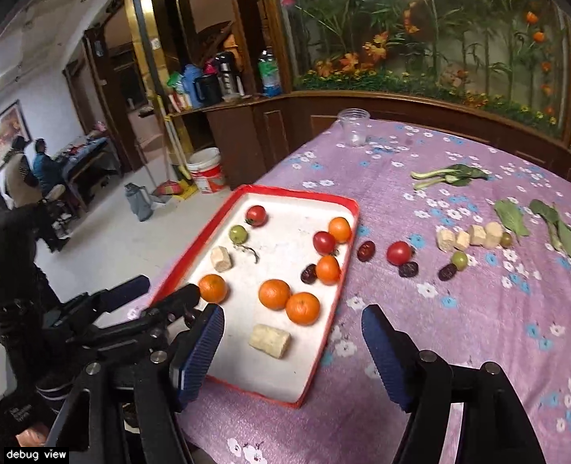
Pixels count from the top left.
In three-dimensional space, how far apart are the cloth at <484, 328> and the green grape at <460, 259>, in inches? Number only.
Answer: 4
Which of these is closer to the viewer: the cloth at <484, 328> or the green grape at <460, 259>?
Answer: cloth
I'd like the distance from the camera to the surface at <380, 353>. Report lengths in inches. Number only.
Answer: 3
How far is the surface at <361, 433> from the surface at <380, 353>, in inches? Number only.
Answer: 6
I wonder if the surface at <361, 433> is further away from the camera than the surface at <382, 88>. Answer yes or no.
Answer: no
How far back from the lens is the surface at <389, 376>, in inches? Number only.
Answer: 3
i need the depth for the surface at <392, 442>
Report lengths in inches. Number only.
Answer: 6
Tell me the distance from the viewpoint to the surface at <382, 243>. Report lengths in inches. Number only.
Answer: 13
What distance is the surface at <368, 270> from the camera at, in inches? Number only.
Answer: 12
